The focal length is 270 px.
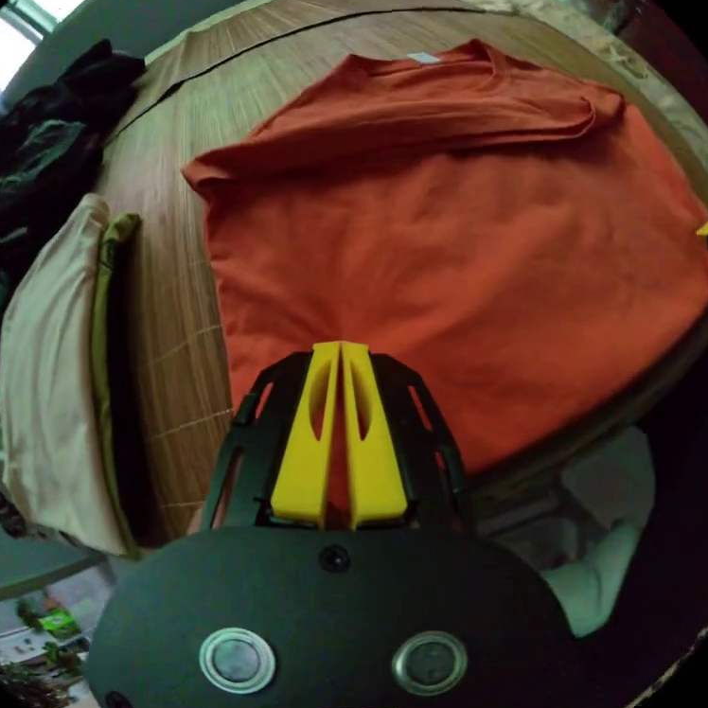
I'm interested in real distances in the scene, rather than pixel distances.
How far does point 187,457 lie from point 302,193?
305mm

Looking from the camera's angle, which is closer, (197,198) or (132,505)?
(132,505)

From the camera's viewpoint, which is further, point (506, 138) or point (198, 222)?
point (198, 222)

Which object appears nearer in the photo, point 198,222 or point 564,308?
point 564,308

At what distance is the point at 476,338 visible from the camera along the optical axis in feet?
0.64

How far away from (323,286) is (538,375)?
0.635 feet

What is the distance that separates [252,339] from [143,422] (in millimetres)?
195

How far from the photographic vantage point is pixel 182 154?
310 millimetres

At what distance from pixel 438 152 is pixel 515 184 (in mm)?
86

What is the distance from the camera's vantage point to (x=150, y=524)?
0.24 m

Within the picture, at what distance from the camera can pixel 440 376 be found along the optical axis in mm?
197

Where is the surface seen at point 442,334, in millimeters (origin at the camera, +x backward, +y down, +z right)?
(-200, -15, 68)

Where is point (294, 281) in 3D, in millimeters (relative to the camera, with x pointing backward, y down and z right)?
(-229, -65, -52)

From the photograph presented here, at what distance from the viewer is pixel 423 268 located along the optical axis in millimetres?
213

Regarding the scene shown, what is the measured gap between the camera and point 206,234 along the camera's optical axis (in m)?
0.24

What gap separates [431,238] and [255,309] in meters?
0.17

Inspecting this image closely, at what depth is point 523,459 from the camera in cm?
18.9

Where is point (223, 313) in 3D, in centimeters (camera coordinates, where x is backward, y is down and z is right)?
(-23.3, -3.8, -12.3)

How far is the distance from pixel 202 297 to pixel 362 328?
0.18 metres

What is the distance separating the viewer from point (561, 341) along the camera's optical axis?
18.6cm

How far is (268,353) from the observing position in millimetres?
221
